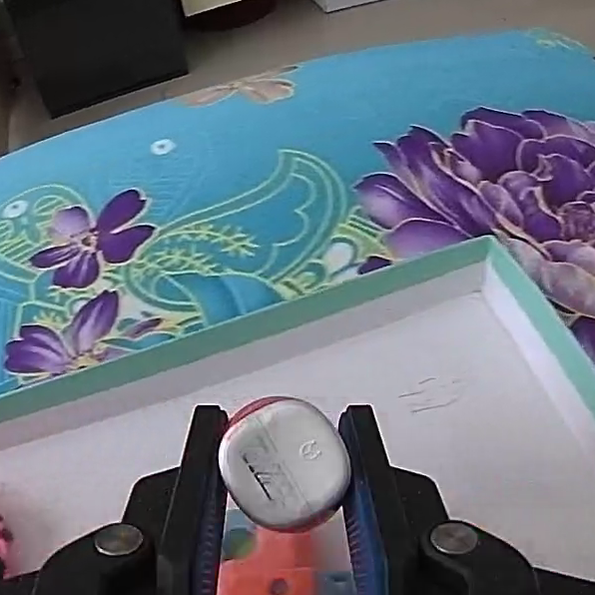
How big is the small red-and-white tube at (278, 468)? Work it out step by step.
Physical span: about 2.0 cm
Edges: (229, 492), (341, 438)
Apparent span = sqrt((341 - 229)^2 + (492 - 438)^2) = 124 px
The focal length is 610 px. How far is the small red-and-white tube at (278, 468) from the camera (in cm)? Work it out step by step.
Distance = focal length * physical span / apparent span = 610 * 2.0 / 124 = 9.8 cm
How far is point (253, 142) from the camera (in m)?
0.332
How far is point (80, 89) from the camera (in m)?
1.201
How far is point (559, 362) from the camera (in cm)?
20.4
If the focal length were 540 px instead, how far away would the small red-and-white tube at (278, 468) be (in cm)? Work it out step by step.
Distance = focal length * physical span / apparent span = 540 * 2.0 / 124 = 8.7 cm
